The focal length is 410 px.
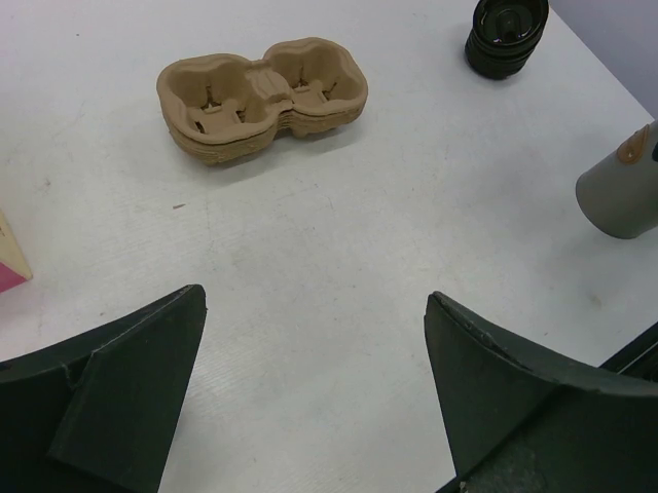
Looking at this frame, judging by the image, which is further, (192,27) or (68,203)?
(192,27)

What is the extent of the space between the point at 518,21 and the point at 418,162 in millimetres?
242

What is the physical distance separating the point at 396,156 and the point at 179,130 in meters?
0.25

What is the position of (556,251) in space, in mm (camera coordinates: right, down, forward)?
(277, 0, 483)

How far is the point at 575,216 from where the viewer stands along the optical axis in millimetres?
511

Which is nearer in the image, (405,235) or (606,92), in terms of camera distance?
(405,235)

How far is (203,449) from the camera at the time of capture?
0.33 m

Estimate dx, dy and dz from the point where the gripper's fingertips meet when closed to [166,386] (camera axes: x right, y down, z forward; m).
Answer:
(-0.041, 0.022, -0.033)

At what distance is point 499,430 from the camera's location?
0.276ft

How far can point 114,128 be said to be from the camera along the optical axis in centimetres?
42.6

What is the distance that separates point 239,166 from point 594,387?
1.362 feet

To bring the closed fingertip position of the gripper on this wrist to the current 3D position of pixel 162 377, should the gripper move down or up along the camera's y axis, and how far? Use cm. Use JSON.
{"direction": "down", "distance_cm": 1.9}

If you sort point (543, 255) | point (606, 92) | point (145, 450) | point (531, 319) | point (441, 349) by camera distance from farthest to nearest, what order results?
point (606, 92) > point (543, 255) > point (531, 319) > point (441, 349) > point (145, 450)

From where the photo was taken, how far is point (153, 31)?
491 millimetres

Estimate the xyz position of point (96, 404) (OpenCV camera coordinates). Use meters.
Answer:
(-0.047, 0.031, 0.082)

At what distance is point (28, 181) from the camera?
1.262 ft

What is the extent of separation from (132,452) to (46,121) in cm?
43.8

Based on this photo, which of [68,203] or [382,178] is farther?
[382,178]

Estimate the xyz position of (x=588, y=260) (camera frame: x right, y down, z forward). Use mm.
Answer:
(319, 11, 488)

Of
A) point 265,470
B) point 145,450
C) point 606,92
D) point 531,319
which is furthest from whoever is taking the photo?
point 606,92

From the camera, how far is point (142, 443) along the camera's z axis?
0.336ft

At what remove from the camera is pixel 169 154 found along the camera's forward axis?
427 millimetres

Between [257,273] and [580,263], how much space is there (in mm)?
383

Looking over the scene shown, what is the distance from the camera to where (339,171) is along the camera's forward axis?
1.520ft

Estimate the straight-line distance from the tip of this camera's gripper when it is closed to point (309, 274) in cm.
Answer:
25.7

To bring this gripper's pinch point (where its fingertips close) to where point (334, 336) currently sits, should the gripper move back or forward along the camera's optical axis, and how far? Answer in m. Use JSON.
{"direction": "forward", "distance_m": 0.237}

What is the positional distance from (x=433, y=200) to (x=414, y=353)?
0.599ft
